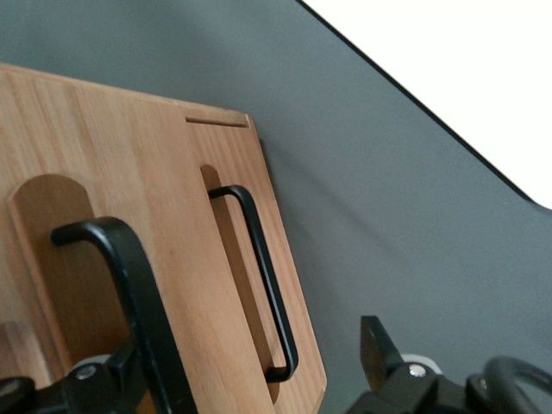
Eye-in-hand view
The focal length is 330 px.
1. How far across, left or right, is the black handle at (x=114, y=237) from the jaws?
Left 51 millimeters
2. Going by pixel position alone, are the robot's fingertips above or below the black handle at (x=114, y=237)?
Below
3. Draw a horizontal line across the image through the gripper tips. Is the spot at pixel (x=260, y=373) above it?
No
